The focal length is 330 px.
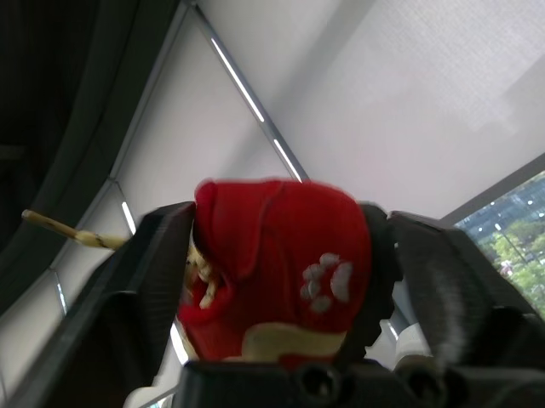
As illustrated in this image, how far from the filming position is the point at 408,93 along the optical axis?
0.84 m

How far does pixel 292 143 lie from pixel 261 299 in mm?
979

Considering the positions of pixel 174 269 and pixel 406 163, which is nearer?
pixel 174 269

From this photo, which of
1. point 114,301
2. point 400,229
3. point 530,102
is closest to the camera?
point 114,301

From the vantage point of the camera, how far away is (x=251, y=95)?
1.14 metres

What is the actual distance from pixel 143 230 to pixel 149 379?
0.03m

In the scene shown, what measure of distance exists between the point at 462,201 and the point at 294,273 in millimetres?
828

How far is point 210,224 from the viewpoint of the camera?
106 mm

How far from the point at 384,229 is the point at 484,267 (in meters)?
0.04

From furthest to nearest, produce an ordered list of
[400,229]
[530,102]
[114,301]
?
[530,102] > [400,229] > [114,301]

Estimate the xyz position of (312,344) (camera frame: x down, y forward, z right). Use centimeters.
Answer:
(4.3, 10.2, 1.3)

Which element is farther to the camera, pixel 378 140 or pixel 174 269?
pixel 378 140

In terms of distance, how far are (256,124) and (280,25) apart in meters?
0.32

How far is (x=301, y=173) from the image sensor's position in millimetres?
1032

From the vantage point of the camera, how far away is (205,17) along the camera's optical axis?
128.3cm

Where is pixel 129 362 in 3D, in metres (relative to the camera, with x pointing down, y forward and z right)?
(0.033, 0.069, -0.030)

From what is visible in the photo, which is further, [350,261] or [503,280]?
[350,261]

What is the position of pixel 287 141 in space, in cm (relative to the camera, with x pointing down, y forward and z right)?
(-19.6, 106.6, 4.9)

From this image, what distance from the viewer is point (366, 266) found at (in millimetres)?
105

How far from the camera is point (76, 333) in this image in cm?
6.0

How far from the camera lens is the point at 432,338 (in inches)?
2.98

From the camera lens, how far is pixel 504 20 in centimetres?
70.3

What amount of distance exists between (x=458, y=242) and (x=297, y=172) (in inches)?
37.94
